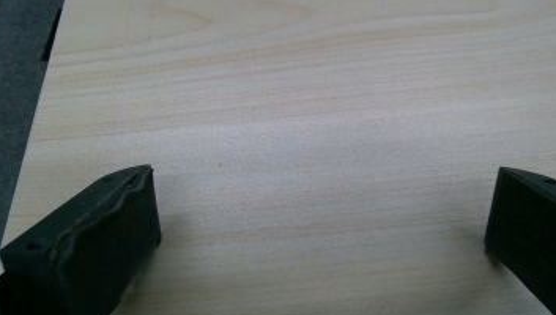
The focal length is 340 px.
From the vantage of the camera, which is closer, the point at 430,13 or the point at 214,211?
the point at 214,211

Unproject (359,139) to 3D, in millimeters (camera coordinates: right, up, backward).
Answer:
(27, 6, -111)

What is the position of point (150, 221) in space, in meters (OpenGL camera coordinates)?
(-0.031, -0.015, -0.083)

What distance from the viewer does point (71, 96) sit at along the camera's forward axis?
12.4 centimetres

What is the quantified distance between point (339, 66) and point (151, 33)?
74mm

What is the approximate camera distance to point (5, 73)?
90.1 centimetres

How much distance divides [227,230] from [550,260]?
0.077 m

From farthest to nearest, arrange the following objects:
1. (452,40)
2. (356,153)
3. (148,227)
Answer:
(452,40) → (356,153) → (148,227)

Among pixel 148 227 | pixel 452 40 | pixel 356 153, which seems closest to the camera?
pixel 148 227

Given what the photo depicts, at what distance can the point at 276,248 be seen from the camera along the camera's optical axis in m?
0.097

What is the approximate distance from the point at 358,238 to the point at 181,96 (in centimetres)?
7.6

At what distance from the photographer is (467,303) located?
0.288 feet

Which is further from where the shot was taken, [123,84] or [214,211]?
[123,84]

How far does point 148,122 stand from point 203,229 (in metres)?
0.043

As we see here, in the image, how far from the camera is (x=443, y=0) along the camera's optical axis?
0.459 feet

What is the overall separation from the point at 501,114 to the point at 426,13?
2.05 inches

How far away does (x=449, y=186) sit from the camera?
0.103 m

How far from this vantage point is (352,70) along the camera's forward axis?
0.125m

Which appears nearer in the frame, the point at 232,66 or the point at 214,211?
the point at 214,211

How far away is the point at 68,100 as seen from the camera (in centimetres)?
12.3

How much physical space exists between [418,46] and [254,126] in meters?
0.071

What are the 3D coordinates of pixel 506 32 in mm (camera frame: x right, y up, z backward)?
(90, 50, -131)

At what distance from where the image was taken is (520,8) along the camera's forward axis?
13.7cm
